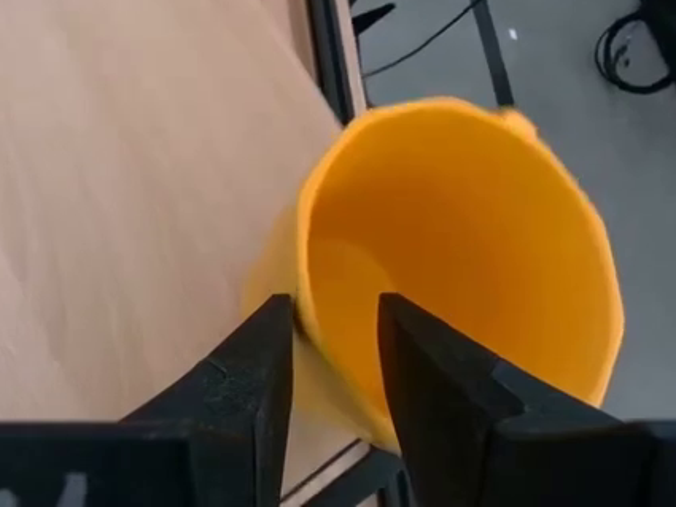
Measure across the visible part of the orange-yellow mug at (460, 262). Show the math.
Real span ≈ 12.3 cm
Edge pixels: (244, 312), (603, 230)
Span in the image = √((603 − 244)² + (312 − 230)²) = 368 px
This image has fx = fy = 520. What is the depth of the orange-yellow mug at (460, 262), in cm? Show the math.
Distance = focal length × real span / span in the image = 520 × 12.3 / 368 = 17.4 cm
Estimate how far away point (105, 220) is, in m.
0.199
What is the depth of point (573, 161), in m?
1.597
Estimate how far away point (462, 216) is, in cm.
15.6
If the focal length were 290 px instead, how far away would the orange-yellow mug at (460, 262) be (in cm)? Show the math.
Distance = focal length × real span / span in the image = 290 × 12.3 / 368 = 9.7 cm
